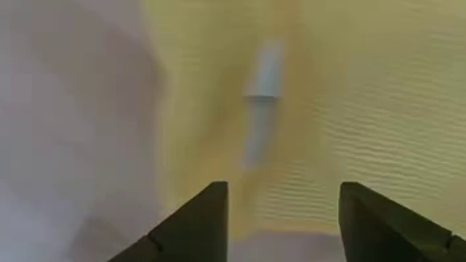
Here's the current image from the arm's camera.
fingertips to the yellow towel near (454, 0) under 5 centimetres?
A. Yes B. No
B
